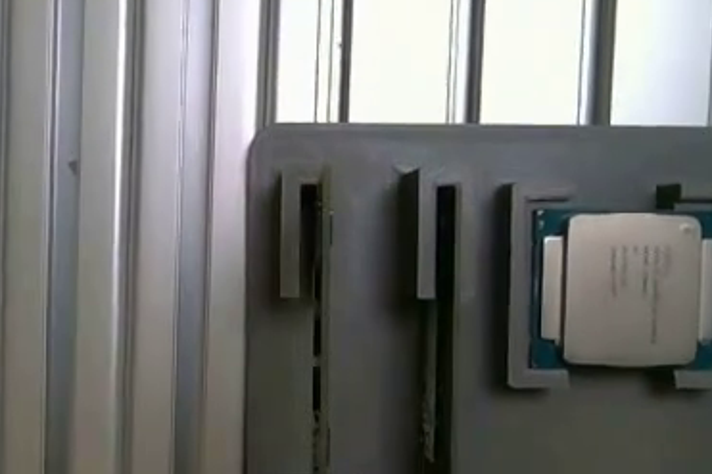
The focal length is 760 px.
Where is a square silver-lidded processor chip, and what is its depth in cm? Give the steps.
Position in the image: (630, 263)
Edges: (632, 213), (632, 365)
Apparent size = 365 - 213 = 152 px
True size ≈ 4.2 cm
Distance = focal length × true size / apparent size = 760 × 4.2 / 152 = 21.0 cm
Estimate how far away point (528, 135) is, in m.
0.220
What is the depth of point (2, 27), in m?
0.229
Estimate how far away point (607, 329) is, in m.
0.207
